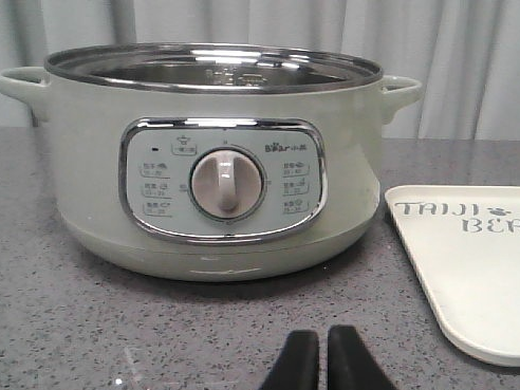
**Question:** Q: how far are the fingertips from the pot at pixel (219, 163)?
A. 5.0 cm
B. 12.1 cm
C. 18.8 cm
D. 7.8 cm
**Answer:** C.

